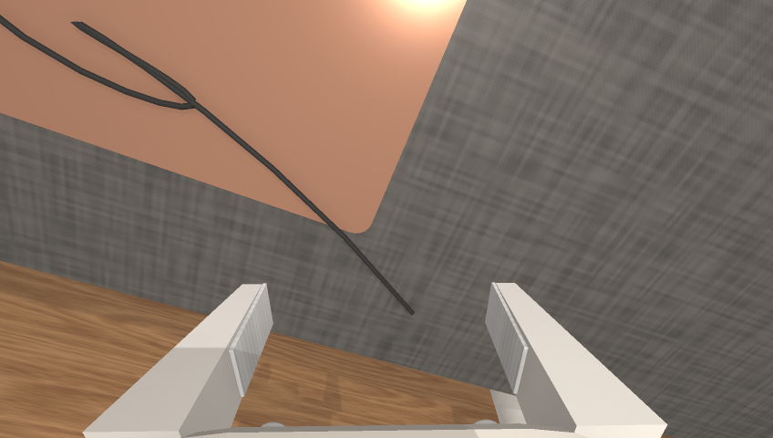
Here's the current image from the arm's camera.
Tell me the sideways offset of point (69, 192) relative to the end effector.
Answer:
17.4 cm left.
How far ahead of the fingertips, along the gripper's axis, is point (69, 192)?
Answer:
9.5 cm.
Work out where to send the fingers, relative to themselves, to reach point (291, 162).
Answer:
4.7 cm left; 2.1 cm up; 9.1 cm forward.
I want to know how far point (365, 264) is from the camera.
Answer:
21.0 cm.
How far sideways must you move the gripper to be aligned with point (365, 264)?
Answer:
0.9 cm left.
